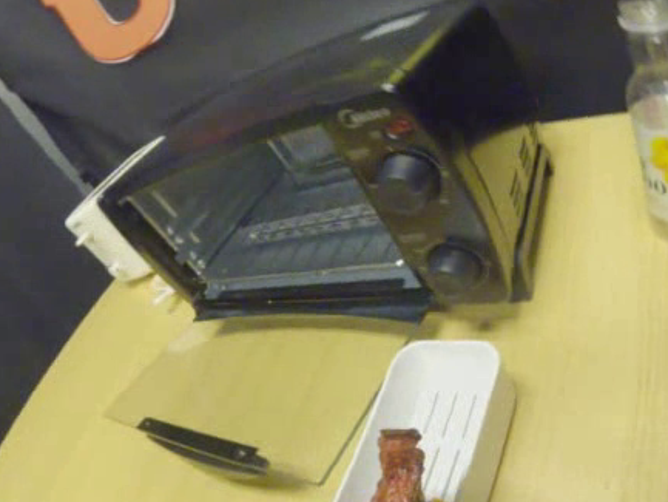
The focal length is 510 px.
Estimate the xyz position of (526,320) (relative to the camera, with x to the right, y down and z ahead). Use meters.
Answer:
(0.135, 0.053, 0.326)

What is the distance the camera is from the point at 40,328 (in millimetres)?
985

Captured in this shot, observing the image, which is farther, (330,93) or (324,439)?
(324,439)

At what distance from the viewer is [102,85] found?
0.84 meters

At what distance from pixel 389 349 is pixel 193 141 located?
0.23 meters

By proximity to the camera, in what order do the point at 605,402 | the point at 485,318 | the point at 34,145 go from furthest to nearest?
the point at 34,145 → the point at 485,318 → the point at 605,402

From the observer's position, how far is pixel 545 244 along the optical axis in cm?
38.1

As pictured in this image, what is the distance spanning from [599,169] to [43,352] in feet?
3.75

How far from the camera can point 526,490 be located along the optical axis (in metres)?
0.22

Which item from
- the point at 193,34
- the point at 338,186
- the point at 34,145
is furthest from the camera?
the point at 34,145

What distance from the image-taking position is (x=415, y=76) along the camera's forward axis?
248 millimetres

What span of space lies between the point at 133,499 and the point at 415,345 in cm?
31.8

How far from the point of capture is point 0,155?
0.92m

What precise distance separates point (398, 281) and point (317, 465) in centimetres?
16.3

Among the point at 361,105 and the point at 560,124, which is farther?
the point at 560,124

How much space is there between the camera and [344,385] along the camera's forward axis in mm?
359

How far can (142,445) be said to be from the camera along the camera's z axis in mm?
433

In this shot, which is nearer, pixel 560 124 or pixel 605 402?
pixel 605 402

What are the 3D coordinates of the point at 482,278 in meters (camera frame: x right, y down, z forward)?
(0.095, 0.019, 0.309)

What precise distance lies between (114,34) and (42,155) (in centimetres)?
42.9

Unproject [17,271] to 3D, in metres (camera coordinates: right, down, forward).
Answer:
(-0.719, 0.023, 0.954)

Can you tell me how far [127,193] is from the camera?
1.361 ft

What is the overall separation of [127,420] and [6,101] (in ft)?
3.08
